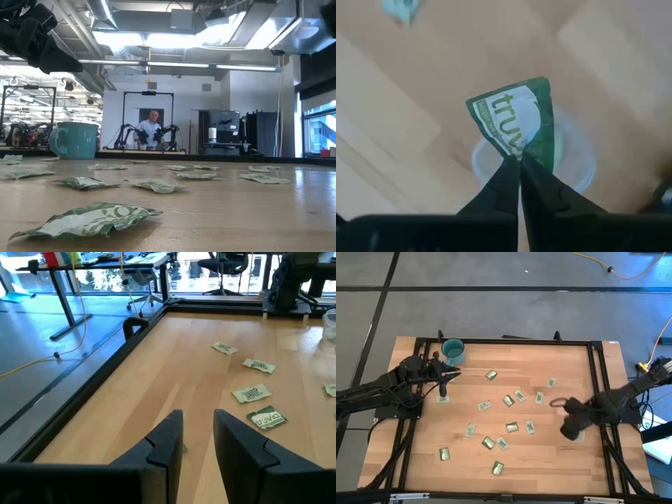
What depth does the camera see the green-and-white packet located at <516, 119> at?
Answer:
approx. 112 millimeters
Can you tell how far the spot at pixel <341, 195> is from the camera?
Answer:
approx. 274 millimeters
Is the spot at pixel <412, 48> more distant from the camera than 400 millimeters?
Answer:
no
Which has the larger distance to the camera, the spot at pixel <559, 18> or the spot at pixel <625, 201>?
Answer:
the spot at pixel <625, 201>
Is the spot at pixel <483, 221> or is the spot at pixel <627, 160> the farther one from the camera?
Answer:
the spot at pixel <627, 160>
